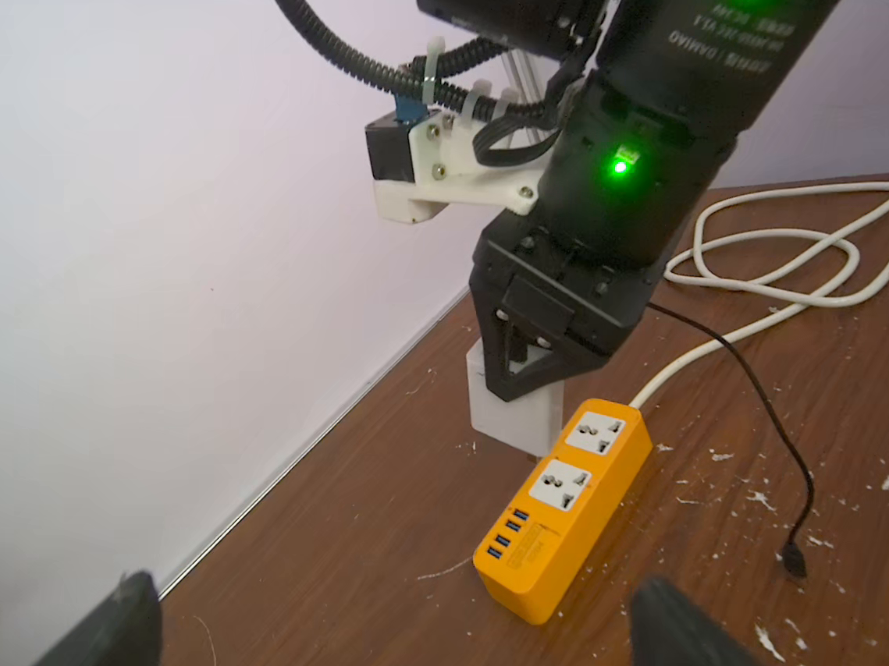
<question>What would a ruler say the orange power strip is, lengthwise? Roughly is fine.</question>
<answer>Roughly 161 mm.</answer>
